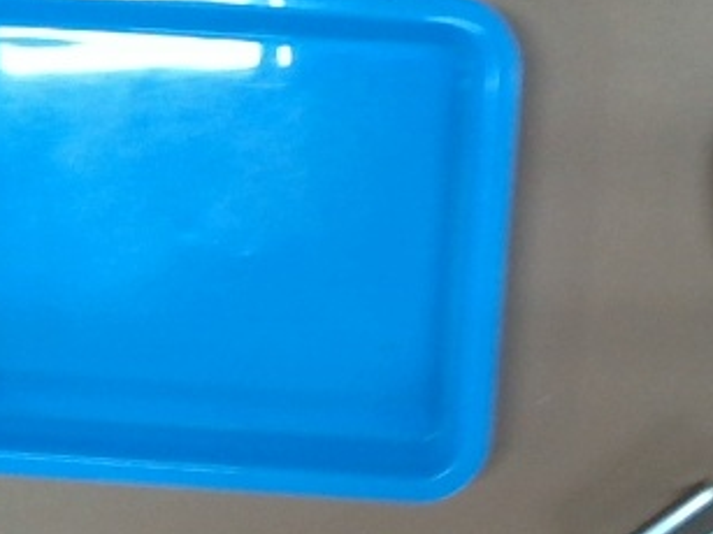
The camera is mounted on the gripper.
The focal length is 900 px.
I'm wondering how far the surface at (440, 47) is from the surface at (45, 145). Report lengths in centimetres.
around 21.5 centimetres

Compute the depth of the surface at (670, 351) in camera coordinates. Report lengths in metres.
around 0.487 metres

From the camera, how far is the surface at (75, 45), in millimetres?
around 480 millimetres

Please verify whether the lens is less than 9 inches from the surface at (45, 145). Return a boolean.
false

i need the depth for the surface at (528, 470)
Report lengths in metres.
around 0.509 metres

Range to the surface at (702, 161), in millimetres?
around 465 millimetres

